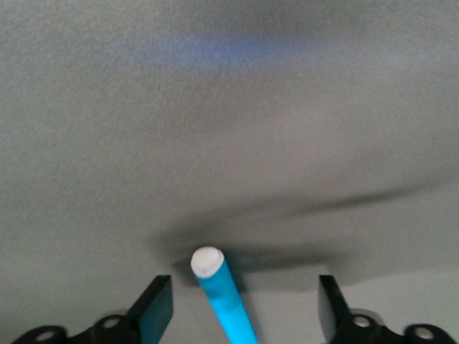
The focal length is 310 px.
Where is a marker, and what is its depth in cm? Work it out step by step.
Location: (226, 304)
Edge pixels: (217, 318), (244, 305)
Span in the image = sqrt((244 - 217)**2 + (318 - 305)**2) = 30 px
Actual span ~ 1.5 cm
Distance = focal length * actual span / span in the image = 310 * 1.5 / 30 = 15.5 cm
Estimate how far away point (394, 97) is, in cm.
10.2
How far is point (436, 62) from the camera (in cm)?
9.5
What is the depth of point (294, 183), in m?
0.123
